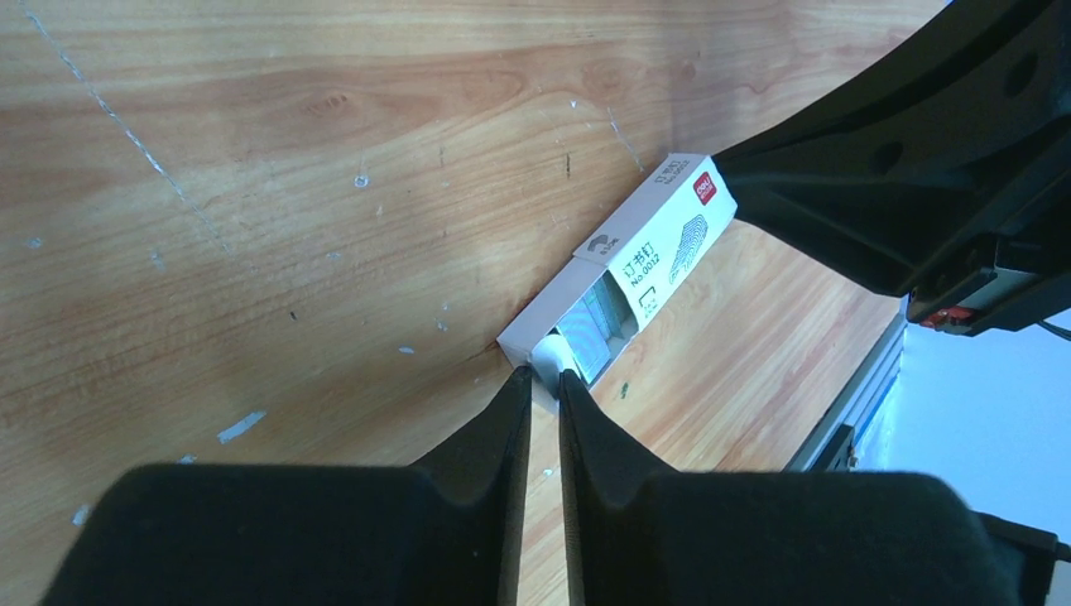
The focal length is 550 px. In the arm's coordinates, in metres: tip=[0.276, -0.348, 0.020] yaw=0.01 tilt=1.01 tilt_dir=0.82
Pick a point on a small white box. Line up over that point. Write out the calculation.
Small white box: pixel (600, 302)
Going straight down, the gripper lands at: (512, 366)
Error right in the picture: about 0.020 m
Error up in the picture: about 0.018 m
Picture right, in the arm's axes = (cos(yaw), sin(yaw)) = (cos(0.01), sin(0.01)) = (1.000, 0.010)
Picture up, in the arm's axes = (-sin(yaw), cos(yaw)) = (-0.010, 1.000)
Move = error right * picture right + error up * picture up = 0.020 * (1.000, 0.010) + 0.018 * (-0.010, 1.000) = (0.020, 0.018) m
Goal = tip + move = (0.276, -0.348) + (0.020, 0.018) = (0.296, -0.330) m
Distance to move = sqrt(0.020^2 + 0.018^2) = 0.027 m
Already lined up (within 0.02 m)? 0.027 >= 0.02, so no
